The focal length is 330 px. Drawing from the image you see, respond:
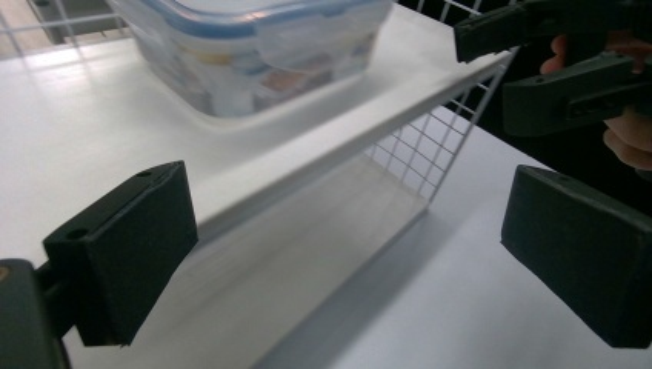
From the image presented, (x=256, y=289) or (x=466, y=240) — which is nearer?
(x=256, y=289)

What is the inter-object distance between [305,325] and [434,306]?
0.415ft

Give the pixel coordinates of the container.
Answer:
(262, 46)

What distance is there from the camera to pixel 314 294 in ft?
0.99

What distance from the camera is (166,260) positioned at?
0.256ft

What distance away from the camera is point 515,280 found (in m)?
0.35

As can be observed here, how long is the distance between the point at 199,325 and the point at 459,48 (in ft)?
0.92

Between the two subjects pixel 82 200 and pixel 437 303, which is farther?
pixel 437 303

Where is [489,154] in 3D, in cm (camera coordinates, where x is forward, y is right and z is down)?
(50.2, 25.0, -4.4)

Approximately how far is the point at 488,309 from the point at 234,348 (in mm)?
241

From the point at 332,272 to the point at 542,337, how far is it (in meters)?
0.21

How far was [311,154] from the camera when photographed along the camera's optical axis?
0.17 m

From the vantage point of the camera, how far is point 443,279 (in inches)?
13.51

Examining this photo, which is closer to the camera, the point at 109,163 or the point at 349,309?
the point at 109,163

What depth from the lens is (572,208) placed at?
0.07 meters

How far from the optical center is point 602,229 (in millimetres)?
63

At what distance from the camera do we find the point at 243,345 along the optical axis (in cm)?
26.3

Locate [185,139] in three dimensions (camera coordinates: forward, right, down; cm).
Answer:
(19.6, -8.2, -2.6)
